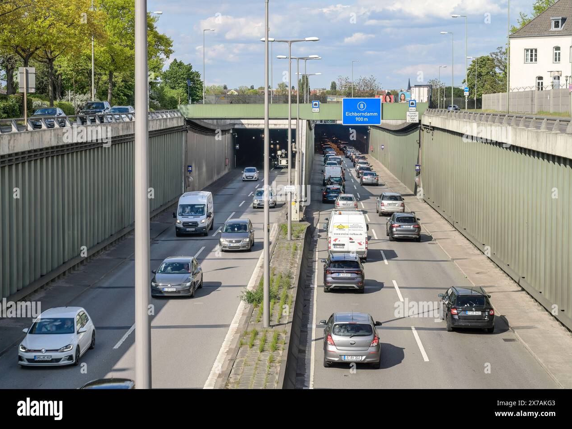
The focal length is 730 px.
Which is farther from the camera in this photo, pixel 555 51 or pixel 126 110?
pixel 555 51

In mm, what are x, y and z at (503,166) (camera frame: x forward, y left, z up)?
(35590, -10663, 2363)

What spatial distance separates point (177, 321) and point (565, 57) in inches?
2645

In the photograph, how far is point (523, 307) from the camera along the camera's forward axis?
28700 mm

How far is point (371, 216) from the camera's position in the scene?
184 ft

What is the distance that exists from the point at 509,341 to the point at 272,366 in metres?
9.46

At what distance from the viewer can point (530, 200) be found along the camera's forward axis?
30.1 meters

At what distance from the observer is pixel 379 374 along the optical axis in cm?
2028

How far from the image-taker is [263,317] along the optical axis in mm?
24297

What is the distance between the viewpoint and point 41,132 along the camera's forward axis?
30.5 m

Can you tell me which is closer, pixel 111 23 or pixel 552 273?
pixel 552 273

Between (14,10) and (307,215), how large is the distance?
1002 inches

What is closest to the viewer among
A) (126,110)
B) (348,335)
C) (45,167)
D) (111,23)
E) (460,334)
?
(348,335)

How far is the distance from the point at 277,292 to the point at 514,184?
12.6m

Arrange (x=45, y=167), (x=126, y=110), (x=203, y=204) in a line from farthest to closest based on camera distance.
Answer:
(x=126, y=110)
(x=203, y=204)
(x=45, y=167)

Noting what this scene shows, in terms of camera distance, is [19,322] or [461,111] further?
[461,111]

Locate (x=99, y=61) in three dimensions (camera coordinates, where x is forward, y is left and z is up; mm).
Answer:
(68818, 17682, 14515)

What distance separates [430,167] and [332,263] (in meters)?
33.7

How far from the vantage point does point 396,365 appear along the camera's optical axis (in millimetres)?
21062

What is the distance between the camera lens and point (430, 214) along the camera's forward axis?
56.9 meters

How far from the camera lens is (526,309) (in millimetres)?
28278

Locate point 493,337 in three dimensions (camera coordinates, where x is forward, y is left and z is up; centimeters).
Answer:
(2490, -711, -422)

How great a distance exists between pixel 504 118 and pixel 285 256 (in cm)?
1300
